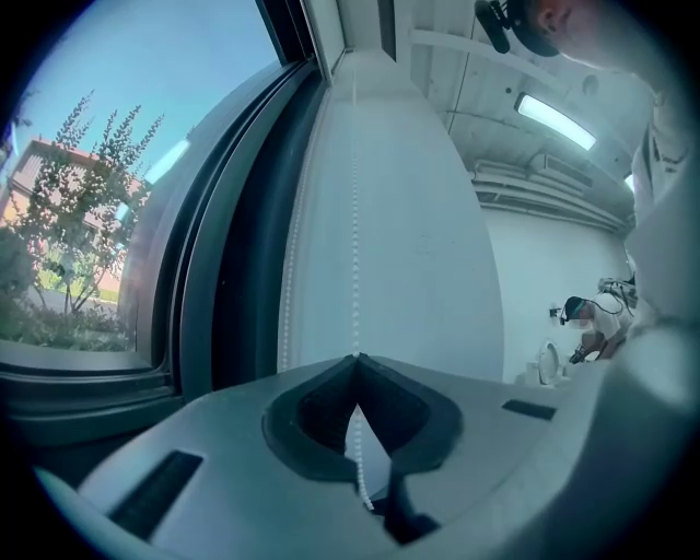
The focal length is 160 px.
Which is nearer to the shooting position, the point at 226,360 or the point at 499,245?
the point at 226,360

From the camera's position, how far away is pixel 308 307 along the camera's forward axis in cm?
15.9

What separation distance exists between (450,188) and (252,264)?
23.3cm

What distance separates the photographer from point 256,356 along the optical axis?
0.401 feet

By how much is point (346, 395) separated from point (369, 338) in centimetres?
6.5

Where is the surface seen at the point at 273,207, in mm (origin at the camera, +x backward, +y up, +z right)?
(-156, 74, -81)

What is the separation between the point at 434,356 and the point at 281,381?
0.131m

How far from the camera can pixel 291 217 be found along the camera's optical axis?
18.6cm

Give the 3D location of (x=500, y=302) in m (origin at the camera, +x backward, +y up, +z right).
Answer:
(-0.130, -0.024, 0.147)

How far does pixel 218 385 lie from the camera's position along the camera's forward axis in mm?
113

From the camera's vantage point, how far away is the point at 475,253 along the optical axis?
0.477 feet

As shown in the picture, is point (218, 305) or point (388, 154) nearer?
point (218, 305)

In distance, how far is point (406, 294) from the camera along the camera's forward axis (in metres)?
0.151

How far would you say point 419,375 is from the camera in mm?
74

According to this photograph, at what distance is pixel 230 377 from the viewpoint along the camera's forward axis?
116 millimetres

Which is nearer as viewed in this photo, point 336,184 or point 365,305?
point 365,305

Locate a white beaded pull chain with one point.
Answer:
[354,241]

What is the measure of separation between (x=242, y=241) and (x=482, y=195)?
2.334 meters
